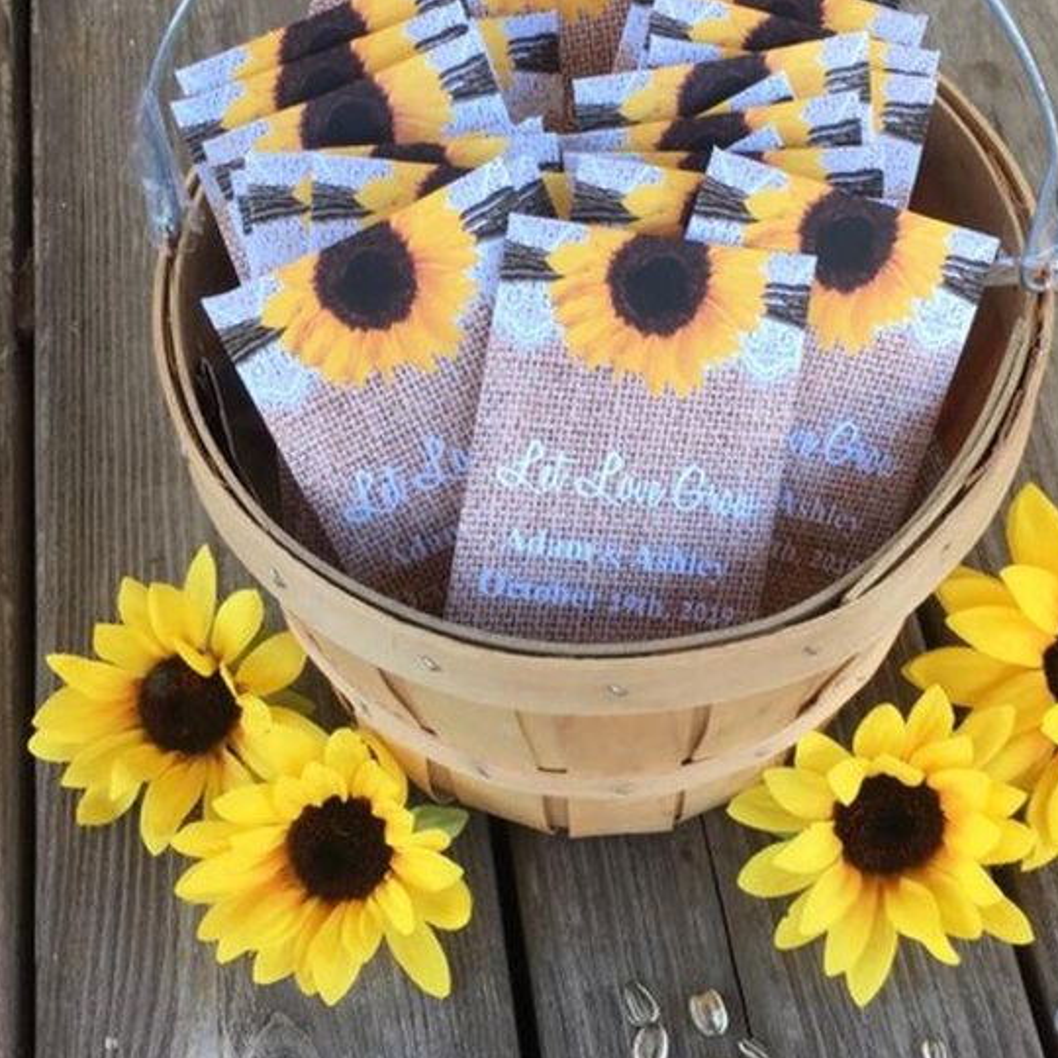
Along the camera's viewing axis, the metal wire handle at <1049, 196> is 58.9 cm out.
distance from the metal wire handle at <1049, 196> to the seed packet at <853, 355> is roughly 6.3 cm
The basket rim at <757, 631> appears at a camera distance of 56.4 cm.
The camera depth at the seed packet at <853, 355> is 61.7 cm.
From where the picture was taken, the woven wooden basket at <624, 694> is about 56.5 cm away.
A string stretched from the basket rim at <757, 631> to the woven wooden basket at <624, 694> would measure 3.3 cm.
Between the surface at <518, 531> and the surface at <153, 559>, the one lying at greater depth is the surface at <153, 559>.
The surface at <316, 953> has a depth from the camera of 66.4 cm.
